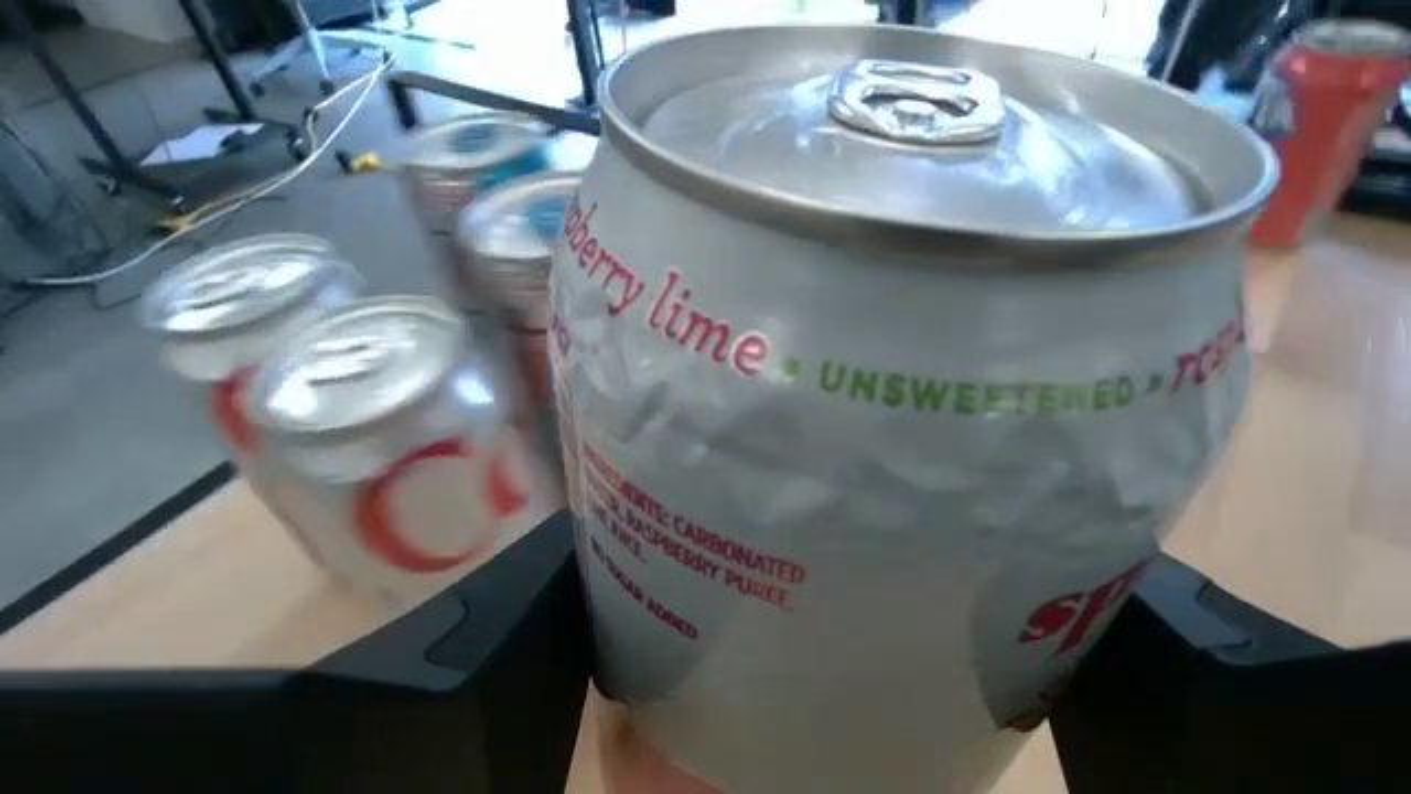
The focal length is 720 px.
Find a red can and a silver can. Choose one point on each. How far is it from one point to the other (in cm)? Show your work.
Red can: at (1339, 69), depth ≈ 39.5 cm
Silver can: at (468, 153), depth ≈ 25.3 cm
Difference in the image plane ≈ 44.7 cm
Depth difference = 39.5 − 25.3 = 14.2 cm
Total distance = √(difference in the image plane² + depth difference²) = √(44.7² + 14.2²) = 46.9 cm
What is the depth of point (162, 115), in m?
3.02
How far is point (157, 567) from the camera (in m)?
0.30
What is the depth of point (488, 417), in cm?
19.0
